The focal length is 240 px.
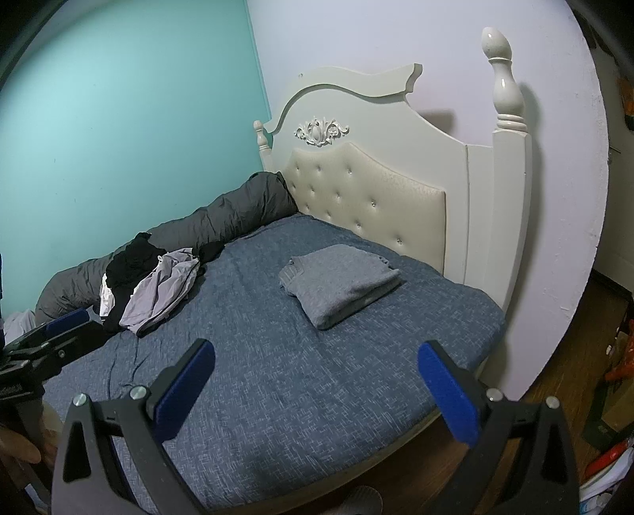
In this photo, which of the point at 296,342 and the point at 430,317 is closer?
the point at 430,317

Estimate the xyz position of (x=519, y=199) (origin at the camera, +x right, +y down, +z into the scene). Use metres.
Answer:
(0.365, -0.130, 0.308)

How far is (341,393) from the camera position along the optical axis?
1.238 ft

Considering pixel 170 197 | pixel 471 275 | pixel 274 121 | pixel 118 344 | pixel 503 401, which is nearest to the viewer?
pixel 503 401

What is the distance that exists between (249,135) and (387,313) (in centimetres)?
138.2

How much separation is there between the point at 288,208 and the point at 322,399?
99.5 centimetres

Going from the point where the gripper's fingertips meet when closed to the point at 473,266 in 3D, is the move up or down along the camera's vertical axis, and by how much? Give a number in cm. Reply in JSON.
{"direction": "up", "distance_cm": 4.9}

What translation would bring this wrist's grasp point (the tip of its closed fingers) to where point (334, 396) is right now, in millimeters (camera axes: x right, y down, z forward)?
(30, 177, 247)

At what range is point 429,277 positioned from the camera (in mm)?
546

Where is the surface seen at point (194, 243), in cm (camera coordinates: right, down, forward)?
(-59.0, -13.6, 107.3)

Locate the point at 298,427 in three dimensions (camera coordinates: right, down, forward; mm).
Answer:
(-28, 253, 336)

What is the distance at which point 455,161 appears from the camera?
1.363ft

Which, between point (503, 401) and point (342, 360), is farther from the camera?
point (342, 360)

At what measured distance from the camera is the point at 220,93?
1.110 metres

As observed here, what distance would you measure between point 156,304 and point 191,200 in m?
0.811

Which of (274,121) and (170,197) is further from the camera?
(170,197)

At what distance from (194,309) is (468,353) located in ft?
2.571

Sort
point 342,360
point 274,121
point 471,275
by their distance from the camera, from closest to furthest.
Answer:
point 342,360 → point 471,275 → point 274,121

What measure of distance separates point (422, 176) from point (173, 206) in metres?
1.359

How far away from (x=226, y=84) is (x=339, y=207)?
1.138m

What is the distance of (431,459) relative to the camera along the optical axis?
0.598 meters

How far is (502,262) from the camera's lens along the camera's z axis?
39.8 cm

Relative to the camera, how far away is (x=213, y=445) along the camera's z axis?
32.1cm

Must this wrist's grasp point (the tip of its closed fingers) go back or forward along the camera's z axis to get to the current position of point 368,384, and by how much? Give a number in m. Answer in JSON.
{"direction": "forward", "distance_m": 0.250}

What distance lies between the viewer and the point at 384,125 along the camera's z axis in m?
0.534

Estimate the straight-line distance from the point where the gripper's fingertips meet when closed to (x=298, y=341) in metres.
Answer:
0.399

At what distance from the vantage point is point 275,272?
2.695ft
